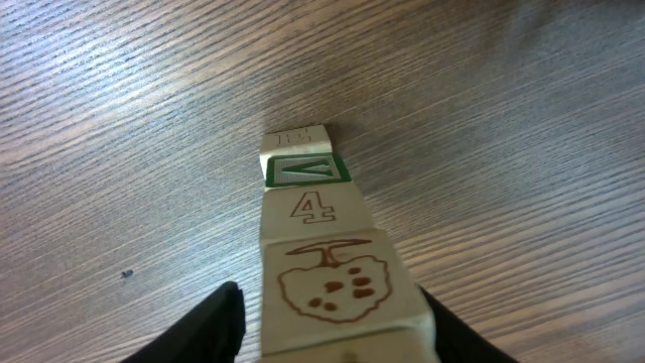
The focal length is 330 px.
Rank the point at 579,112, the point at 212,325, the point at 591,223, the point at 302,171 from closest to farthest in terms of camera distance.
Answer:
the point at 212,325 → the point at 302,171 → the point at 579,112 → the point at 591,223

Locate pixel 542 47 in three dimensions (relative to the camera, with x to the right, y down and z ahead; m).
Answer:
(0.106, -0.065, 0.156)

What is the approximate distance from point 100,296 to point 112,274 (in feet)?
0.065

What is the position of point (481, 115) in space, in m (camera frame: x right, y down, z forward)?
(0.081, -0.034, 0.168)

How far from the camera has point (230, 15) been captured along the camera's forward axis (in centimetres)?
13.8

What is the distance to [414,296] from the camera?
0.201ft

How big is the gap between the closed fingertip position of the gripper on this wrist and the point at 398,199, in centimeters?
10.2

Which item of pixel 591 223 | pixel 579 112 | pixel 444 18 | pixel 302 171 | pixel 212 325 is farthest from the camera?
pixel 591 223

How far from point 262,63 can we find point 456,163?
11.4 cm

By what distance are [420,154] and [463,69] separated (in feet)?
0.152

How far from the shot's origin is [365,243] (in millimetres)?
76

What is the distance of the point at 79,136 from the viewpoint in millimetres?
154

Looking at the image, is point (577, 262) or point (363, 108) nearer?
point (363, 108)

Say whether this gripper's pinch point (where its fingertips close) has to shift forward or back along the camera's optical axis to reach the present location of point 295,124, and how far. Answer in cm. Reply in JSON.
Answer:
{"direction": "forward", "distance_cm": 6.6}

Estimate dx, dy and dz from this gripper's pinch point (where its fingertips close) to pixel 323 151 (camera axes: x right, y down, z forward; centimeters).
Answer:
(0.1, -4.6, 3.9)

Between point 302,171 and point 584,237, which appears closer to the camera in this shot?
point 302,171

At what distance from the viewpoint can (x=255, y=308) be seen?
20.9 centimetres

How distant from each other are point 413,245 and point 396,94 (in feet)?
0.305

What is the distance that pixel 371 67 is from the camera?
0.501 feet

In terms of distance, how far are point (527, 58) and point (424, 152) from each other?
66 millimetres

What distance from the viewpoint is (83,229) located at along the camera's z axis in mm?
175

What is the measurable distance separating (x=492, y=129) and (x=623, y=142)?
0.081m

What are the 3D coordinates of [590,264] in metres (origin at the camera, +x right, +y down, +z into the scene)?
(0.183, 0.056, 0.222)

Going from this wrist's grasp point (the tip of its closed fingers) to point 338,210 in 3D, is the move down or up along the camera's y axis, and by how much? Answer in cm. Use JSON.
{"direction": "up", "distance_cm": 2.6}

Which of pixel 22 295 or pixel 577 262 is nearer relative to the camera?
pixel 22 295

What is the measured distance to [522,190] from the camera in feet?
0.623

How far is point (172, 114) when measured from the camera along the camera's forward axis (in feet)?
0.503
